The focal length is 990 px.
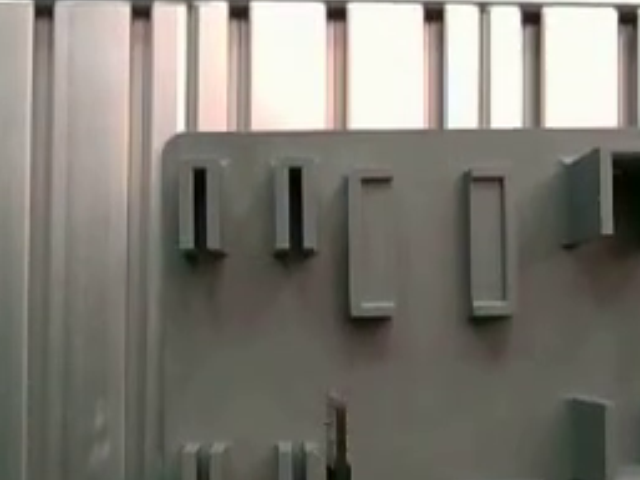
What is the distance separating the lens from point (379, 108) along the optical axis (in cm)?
40.5

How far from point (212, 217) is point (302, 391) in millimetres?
77

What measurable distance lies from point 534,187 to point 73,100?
188mm

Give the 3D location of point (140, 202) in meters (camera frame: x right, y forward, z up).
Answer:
(-0.072, 0.397, 0.015)

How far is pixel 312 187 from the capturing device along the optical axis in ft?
1.228

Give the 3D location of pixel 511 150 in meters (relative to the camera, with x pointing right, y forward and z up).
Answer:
(0.075, 0.400, 0.035)

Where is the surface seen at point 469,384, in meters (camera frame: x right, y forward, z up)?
(0.058, 0.389, -0.057)

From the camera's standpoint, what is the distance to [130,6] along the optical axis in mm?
406

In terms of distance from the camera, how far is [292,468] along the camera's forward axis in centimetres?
36.6

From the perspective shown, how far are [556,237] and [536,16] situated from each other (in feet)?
0.305

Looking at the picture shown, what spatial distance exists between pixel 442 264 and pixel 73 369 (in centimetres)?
15.2

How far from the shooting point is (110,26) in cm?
40.5

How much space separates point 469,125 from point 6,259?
0.635ft

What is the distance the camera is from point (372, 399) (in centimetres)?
38.7

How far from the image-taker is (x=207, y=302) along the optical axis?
0.388 meters

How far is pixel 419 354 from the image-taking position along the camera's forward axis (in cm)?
38.9

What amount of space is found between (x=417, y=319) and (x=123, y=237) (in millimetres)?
121

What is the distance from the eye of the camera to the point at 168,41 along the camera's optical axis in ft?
1.327
